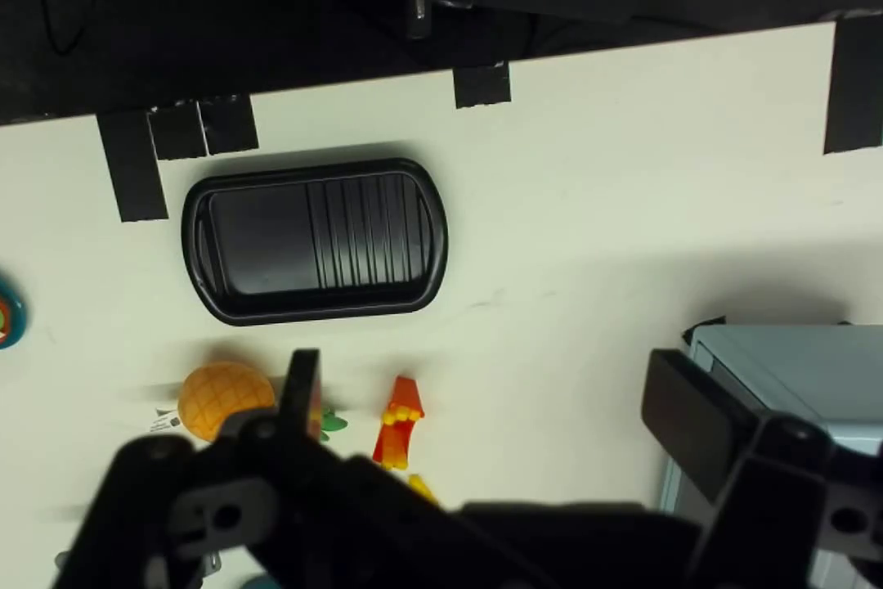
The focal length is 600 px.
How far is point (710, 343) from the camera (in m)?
0.554
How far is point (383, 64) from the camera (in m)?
1.353
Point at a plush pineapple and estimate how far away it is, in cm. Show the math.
Location: (226, 387)
Edges: (181, 418), (259, 372)
Size in the image = √((259 − 181)² + (418 − 372)²) = 91 px
True size ≈ 9.0 cm
Distance = focal length × true size ÷ size in the image = 600 × 9.0 ÷ 91 = 59.3 cm
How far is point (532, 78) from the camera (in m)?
0.537
